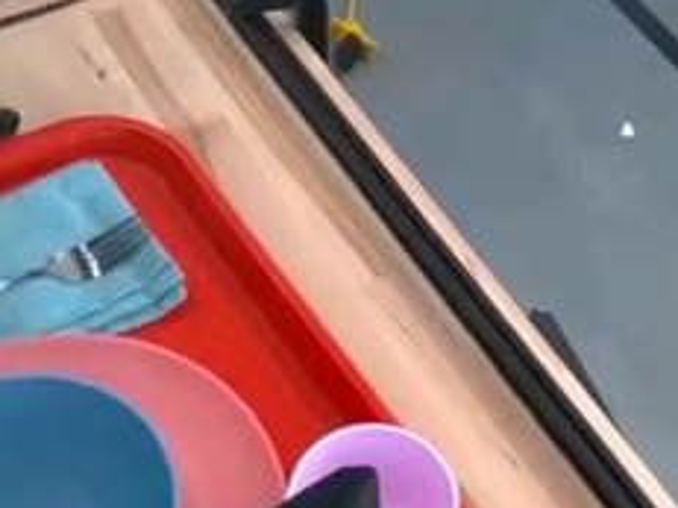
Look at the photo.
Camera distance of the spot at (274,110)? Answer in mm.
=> About 765 mm.
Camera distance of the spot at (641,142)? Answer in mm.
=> About 1992 mm.
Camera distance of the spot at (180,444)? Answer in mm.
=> About 575 mm.
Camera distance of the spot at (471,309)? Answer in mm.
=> About 650 mm.
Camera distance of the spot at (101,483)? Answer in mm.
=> About 539 mm.
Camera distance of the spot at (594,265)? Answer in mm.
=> About 1778 mm.
